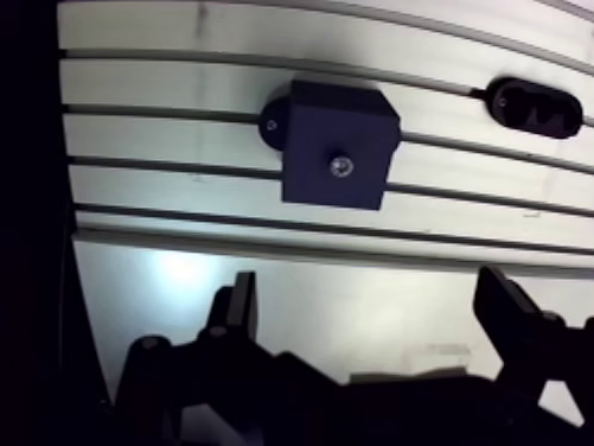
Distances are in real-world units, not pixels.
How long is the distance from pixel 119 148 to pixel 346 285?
25.6cm

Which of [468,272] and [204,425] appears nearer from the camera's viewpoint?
[468,272]

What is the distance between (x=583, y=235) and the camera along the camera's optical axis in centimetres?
44.5

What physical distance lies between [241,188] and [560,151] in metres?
0.312

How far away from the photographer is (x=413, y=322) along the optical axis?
488 millimetres

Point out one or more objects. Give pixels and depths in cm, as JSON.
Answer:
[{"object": "dark blue-grey block", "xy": [337, 144], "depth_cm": 31.0}]

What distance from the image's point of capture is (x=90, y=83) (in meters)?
0.344

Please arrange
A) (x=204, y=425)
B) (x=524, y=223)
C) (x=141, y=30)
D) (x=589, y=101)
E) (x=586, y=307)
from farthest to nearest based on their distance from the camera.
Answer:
(x=204, y=425), (x=586, y=307), (x=524, y=223), (x=589, y=101), (x=141, y=30)

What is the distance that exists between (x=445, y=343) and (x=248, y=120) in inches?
13.51

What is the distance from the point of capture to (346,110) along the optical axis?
0.298 meters

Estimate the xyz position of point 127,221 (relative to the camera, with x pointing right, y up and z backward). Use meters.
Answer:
(-0.164, 0.002, -0.419)

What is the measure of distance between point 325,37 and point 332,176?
0.113 meters

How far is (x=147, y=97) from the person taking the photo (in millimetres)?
355

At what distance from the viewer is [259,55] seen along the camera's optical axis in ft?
1.135

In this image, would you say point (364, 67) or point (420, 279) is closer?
point (364, 67)

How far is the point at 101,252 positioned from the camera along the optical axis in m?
0.420

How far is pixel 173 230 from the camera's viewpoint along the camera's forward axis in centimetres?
42.6

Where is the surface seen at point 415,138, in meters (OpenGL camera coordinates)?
(0.105, 0.075, -0.390)
